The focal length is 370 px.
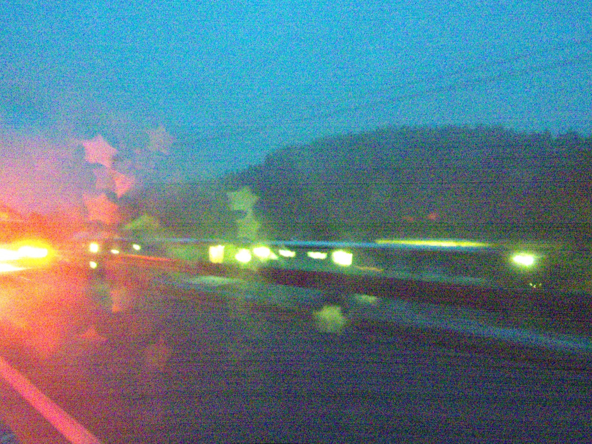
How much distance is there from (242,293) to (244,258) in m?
4.01

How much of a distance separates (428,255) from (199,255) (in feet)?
94.4

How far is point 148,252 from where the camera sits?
4760 cm

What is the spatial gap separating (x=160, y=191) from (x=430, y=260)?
96.4ft

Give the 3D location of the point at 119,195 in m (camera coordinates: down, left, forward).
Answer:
(-0.24, 1.64, 3.33)

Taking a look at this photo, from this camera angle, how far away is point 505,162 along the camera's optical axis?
57.5ft

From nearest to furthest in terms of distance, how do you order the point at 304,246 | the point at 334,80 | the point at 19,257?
the point at 334,80
the point at 19,257
the point at 304,246

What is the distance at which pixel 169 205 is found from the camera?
1013 inches

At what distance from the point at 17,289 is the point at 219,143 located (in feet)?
28.8

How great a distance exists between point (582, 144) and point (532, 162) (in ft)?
77.6

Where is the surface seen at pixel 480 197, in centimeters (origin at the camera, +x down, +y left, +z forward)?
(-121, -912, 1900)

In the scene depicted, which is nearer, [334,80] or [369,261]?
[334,80]

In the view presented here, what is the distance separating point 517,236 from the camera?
1695 centimetres

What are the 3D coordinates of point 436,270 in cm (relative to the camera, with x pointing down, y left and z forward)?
(368, -1089, 2967)

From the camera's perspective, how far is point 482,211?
17729mm

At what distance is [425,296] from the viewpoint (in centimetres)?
2999

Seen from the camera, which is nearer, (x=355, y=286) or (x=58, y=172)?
(x=58, y=172)

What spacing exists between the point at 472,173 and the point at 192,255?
35935 millimetres

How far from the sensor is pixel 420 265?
30.4 metres

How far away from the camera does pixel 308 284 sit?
123 feet

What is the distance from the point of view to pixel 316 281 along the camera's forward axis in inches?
1451

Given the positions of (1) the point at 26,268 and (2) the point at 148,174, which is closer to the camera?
(2) the point at 148,174

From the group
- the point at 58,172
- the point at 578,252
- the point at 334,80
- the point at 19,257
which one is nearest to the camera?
the point at 334,80
